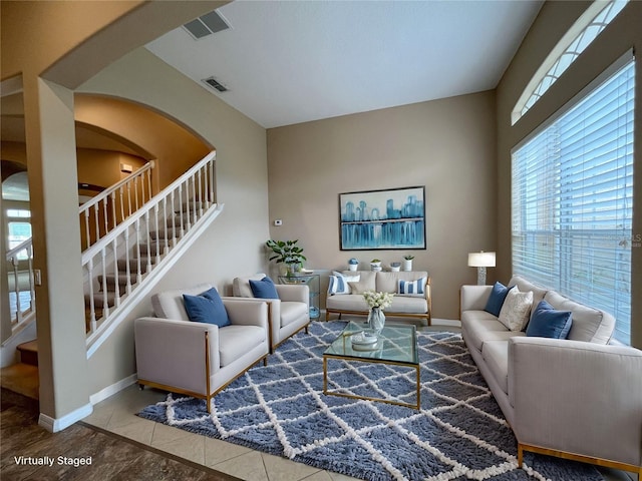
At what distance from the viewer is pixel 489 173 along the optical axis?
423cm

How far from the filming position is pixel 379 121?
187 inches

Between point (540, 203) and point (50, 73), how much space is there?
4.36 metres

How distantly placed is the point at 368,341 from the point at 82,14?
309 centimetres

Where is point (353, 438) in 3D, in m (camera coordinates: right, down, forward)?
(0.22, 1.33, 1.95)

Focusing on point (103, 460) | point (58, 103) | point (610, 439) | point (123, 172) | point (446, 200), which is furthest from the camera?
point (123, 172)

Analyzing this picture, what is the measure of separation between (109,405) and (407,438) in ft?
7.93

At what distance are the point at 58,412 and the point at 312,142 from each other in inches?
181

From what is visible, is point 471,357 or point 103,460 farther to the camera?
point 471,357

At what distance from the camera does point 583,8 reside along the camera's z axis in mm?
2072

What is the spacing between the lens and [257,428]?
2.08 m

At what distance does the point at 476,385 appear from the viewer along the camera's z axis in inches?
101

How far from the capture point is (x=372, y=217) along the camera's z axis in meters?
4.84

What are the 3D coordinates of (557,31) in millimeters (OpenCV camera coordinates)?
(1950, -1726, 2395)

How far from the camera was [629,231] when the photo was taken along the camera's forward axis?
69.0 inches

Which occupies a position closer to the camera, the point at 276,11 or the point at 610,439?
the point at 610,439

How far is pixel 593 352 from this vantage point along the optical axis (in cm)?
155

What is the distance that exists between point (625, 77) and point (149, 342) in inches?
155

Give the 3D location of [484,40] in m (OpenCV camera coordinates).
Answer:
(1.71, -2.10, 3.04)

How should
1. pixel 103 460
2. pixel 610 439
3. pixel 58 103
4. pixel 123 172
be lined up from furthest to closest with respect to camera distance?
pixel 123 172 → pixel 58 103 → pixel 103 460 → pixel 610 439

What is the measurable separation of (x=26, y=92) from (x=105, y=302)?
1747 millimetres

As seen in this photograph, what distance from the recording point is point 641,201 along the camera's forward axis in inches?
63.5

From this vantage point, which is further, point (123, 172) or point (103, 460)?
point (123, 172)
